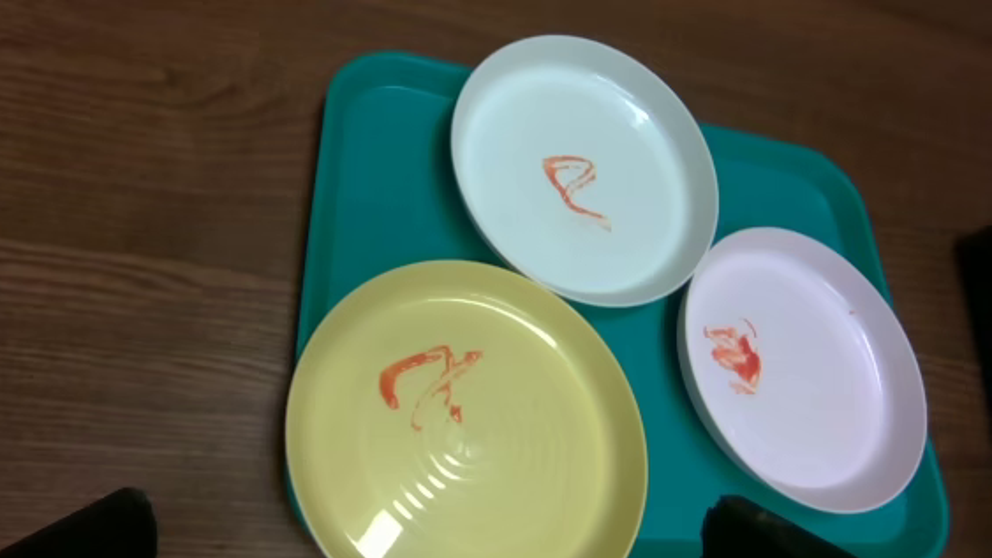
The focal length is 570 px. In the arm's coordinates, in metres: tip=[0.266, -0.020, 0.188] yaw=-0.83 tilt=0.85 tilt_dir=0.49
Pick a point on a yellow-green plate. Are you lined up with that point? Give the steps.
Yellow-green plate: pixel (469, 451)
Spot straight below the gripper: (320, 527)
Gap right in the picture ~ 0.075 m
Gap up in the picture ~ 0.037 m
Picture right, in the arm's axes = (cos(yaw), sin(yaw)) = (cos(-0.83), sin(-0.83)) = (0.675, -0.738)
Picture up, in the arm's axes = (-sin(yaw), cos(yaw)) = (0.738, 0.675)
Move = gap right * picture right + gap up * picture up = 0.075 * (0.675, -0.738) + 0.037 * (0.738, 0.675) = (0.078, -0.030) m
New position = tip + move = (0.266, -0.020) + (0.078, -0.030) = (0.344, -0.050) m
Distance to move = sqrt(0.078**2 + (-0.030)**2) = 0.084 m
Lined up (within 0.02 m)? 0.084 >= 0.02, so no
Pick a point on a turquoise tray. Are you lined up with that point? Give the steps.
Turquoise tray: pixel (390, 220)
Spot straight below the gripper: (320, 527)
Gap right in the picture ~ 0.031 m
Gap up in the picture ~ 0.170 m
Picture right, in the arm's axes = (cos(yaw), sin(yaw)) = (cos(-0.83), sin(-0.83)) = (0.675, -0.738)
Picture up, in the arm's axes = (-sin(yaw), cos(yaw)) = (0.738, 0.675)
Move = gap right * picture right + gap up * picture up = 0.031 * (0.675, -0.738) + 0.170 * (0.738, 0.675) = (0.146, 0.092) m
New position = tip + move = (0.266, -0.020) + (0.146, 0.092) = (0.412, 0.072) m
Distance to move = sqrt(0.146**2 + 0.092**2) = 0.173 m
Lined up (within 0.02 m)? 0.173 >= 0.02, so no
